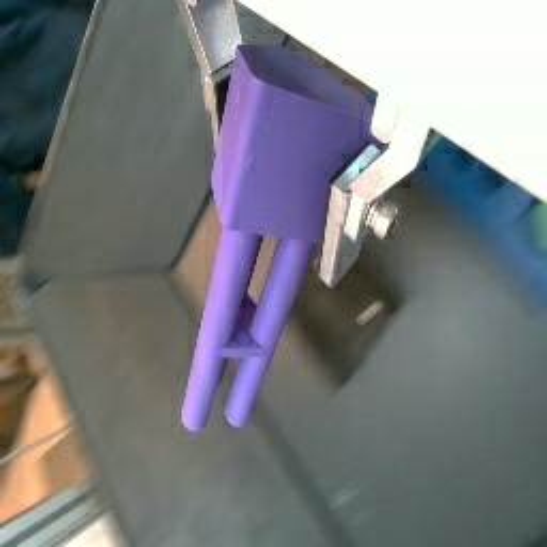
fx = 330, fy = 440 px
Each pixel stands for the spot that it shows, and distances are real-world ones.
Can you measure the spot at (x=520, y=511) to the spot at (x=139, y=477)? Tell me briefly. It comes to 43.4 cm.
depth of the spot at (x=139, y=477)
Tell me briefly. Roughly 43.6 cm from the viewpoint.
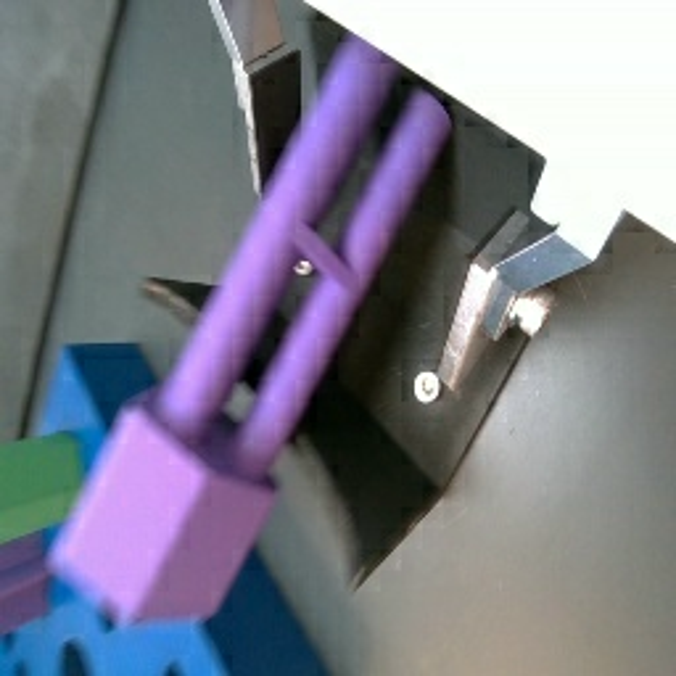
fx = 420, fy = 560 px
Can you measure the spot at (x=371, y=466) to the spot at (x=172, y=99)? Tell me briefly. It comes to 23.0 cm.
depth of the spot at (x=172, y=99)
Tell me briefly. Roughly 27.4 cm from the viewpoint.
